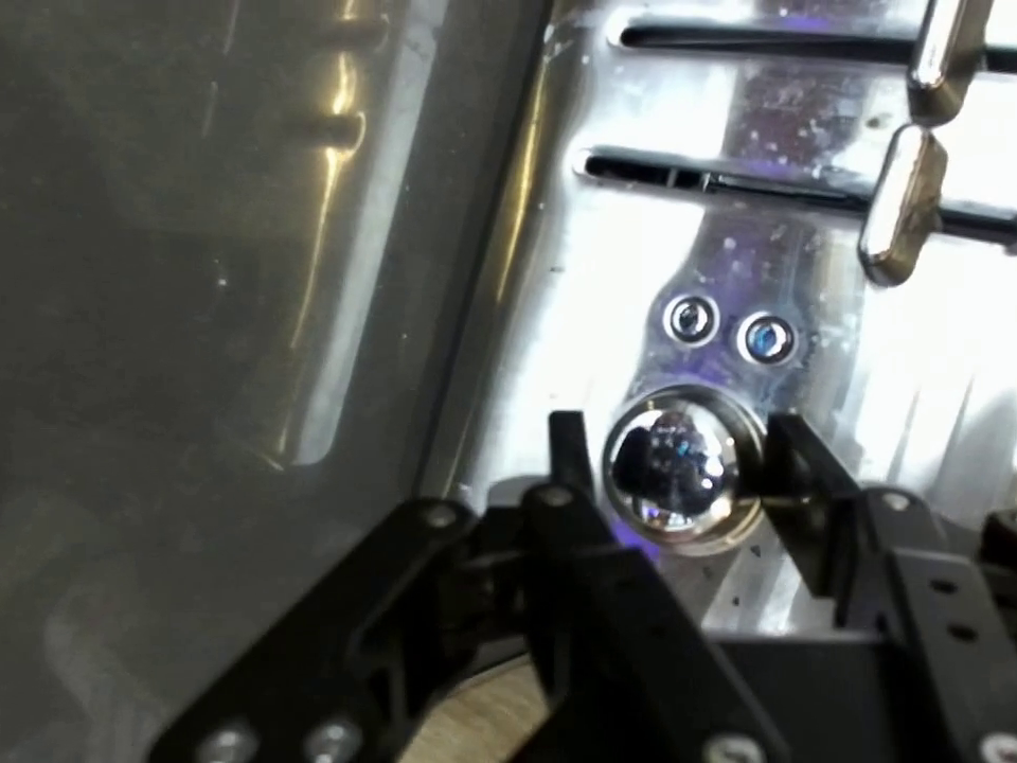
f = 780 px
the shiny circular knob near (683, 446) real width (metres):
0.033
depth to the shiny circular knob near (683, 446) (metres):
0.181
